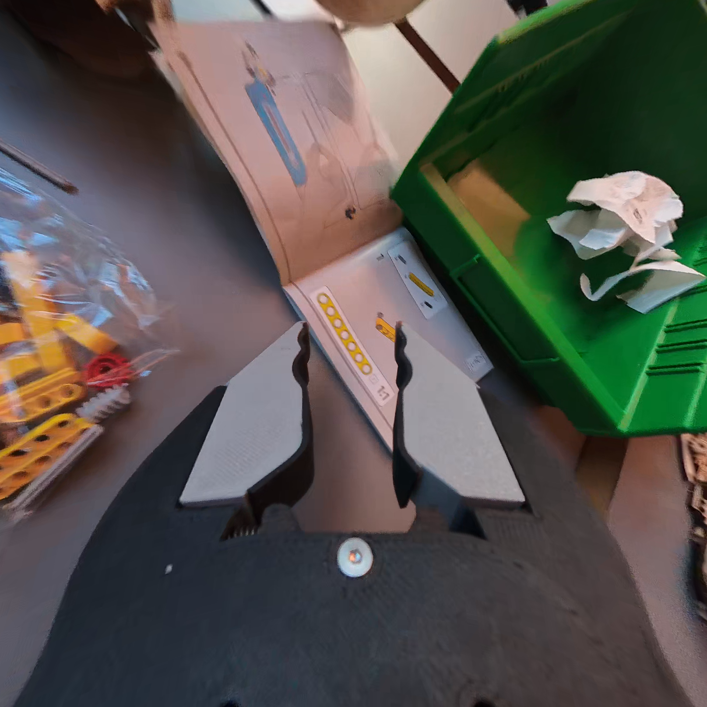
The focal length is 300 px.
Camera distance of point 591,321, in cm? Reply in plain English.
26.6 cm or so.
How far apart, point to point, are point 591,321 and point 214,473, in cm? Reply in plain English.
I get 32.0 cm.
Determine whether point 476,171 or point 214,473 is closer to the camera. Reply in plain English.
Should be point 214,473.
